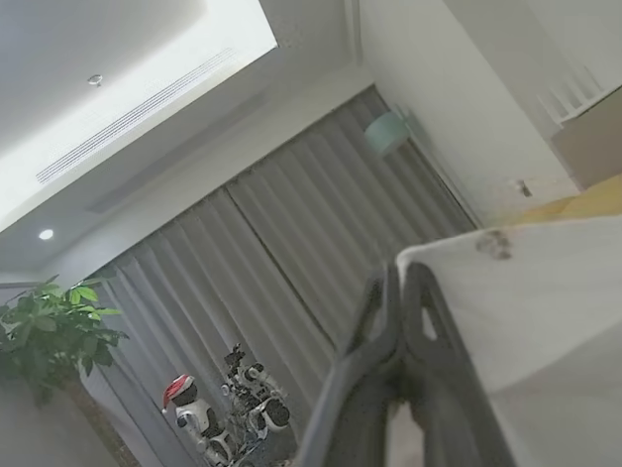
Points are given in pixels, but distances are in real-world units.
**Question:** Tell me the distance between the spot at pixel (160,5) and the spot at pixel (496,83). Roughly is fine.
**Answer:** 1.8 metres.

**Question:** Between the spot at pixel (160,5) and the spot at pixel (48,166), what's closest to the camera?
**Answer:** The spot at pixel (160,5).

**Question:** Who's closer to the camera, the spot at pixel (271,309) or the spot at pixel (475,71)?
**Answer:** The spot at pixel (475,71).

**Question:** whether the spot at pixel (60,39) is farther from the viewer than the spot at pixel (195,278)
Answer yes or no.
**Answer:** No.

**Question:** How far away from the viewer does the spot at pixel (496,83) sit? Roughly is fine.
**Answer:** 1.9 metres.

